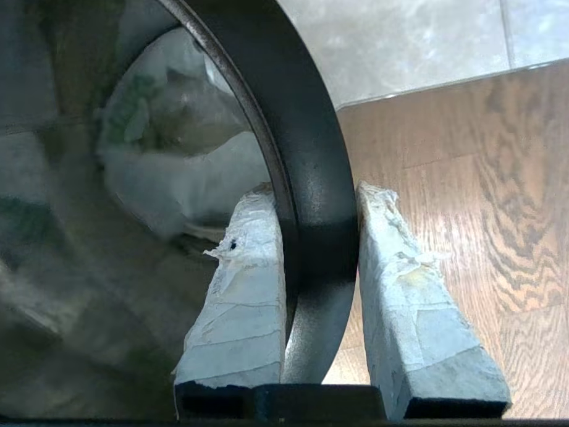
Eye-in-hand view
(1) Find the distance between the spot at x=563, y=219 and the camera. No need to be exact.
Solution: 29 inches
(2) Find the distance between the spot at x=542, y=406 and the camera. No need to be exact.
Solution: 30 inches
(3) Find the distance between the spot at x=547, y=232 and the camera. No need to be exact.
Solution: 29 inches
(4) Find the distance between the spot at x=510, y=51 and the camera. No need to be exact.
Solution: 28 inches
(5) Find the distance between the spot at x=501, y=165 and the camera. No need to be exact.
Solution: 28 inches
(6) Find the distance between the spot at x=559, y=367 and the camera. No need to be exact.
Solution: 30 inches
